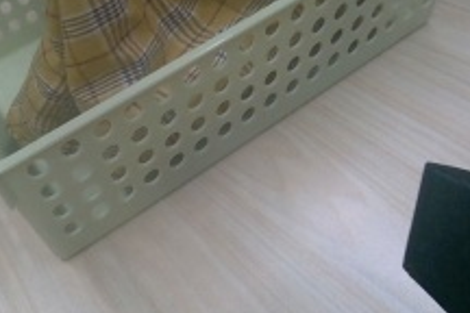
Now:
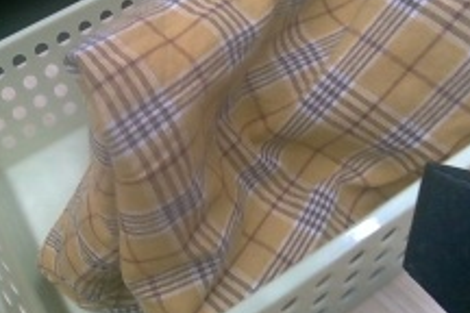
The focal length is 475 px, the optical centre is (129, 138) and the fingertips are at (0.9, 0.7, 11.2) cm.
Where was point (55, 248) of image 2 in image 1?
[19, 103]
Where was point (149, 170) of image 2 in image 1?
out of view
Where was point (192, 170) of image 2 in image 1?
out of view
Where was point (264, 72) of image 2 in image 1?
out of view
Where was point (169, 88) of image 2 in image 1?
out of view
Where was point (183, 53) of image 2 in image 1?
out of view
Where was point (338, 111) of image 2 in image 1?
out of view
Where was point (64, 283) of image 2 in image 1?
[26, 128]
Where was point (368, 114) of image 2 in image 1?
out of view
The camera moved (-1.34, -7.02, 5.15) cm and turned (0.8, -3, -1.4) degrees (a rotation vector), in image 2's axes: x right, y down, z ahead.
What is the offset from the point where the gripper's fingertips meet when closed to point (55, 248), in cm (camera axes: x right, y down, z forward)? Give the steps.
Match in image 1: (19, 103)
Lens distortion: small
Without the rotation = (19, 103) rotated by (-0.8, 3, 1.4) degrees = (46, 108)
Parallax in y = 108 - 248 = -140 px
Pixels from centre = 108 - 138 = -30 px
Depth = (focal length × move down - pixels from centre × move ahead) / parallax = (475 × (-7.02) - (-30) × 5.15) / (-140) = (-3334.5 - (-154.5)) / (-140) = -3180 / (-140) = 22.7 cm
Right of the camera = (x - centre x) × depth / focal length = (55 - 129) × 22.7 / 475 = -3.5 cm
Down from the camera = (y - centre y) × depth / focal length = (248 - 138) × 22.7 / 475 = 5.3 cm
Offset = (right, down, depth) - fingertips = (-3.5, 5.3, 22.7) - (0.9, 0.7, 11.2) = (-4.4, 4.6, 11.5) cm
Between the fingers? no
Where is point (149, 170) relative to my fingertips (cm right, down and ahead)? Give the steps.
Match in image 1: out of view, so can't triangulate
Estimated depth ≈ 13.5 cm
Right of the camera = (x - centre x) × depth / focal length = (149 - 129) × 13.5 / 475 = 0.6 cm
Down from the camera = (y - centre y) × depth / focal length = (170 - 138) × 13.5 / 475 = 0.9 cm
Offset = (right, down, depth) - fingertips = (0.6, 0.9, 13.5) - (0.9, 0.7, 11.2) = (-0.3, 0.2, 2.3) cm
Between the fingers? no
